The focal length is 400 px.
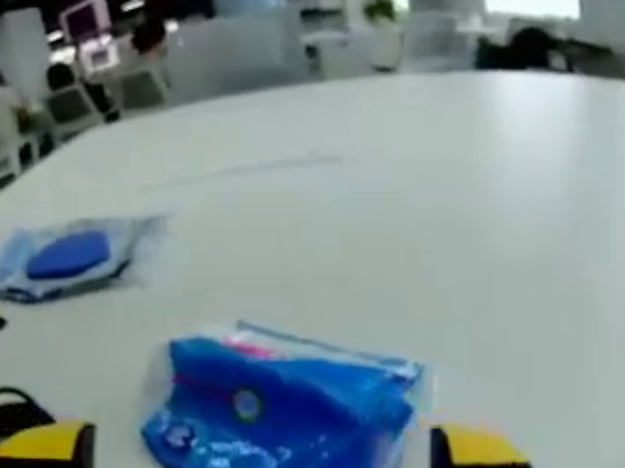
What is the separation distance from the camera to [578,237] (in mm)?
300

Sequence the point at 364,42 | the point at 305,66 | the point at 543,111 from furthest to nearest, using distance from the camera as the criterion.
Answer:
1. the point at 364,42
2. the point at 305,66
3. the point at 543,111

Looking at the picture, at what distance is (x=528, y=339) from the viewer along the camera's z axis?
220 millimetres

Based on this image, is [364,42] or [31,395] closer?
[31,395]

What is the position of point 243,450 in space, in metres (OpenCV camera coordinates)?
(-0.030, 0.104, 0.170)

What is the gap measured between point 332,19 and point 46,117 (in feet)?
12.95

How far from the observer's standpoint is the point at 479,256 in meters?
0.30

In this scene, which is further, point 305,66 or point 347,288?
point 305,66

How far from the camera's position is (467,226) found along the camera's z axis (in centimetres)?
33.6

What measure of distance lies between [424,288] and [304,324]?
0.294ft

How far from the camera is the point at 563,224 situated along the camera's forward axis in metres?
0.32

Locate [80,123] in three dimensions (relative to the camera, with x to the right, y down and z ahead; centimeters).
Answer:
(-168.1, -85.3, 251.0)

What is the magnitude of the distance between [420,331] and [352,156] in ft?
1.02

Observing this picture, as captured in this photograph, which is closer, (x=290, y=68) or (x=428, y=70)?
(x=290, y=68)

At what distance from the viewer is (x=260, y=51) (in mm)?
1123

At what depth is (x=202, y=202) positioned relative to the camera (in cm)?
44.9

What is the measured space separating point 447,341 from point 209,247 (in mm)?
226

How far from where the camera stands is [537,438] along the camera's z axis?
0.530ft

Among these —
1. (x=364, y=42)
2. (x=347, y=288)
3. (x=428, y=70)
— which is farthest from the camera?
(x=364, y=42)

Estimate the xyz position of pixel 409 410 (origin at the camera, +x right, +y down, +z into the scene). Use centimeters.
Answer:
(4.1, 7.0, 14.7)

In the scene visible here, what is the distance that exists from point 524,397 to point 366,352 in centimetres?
10.0

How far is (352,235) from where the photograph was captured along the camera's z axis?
1.135ft

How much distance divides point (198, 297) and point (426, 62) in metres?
2.47
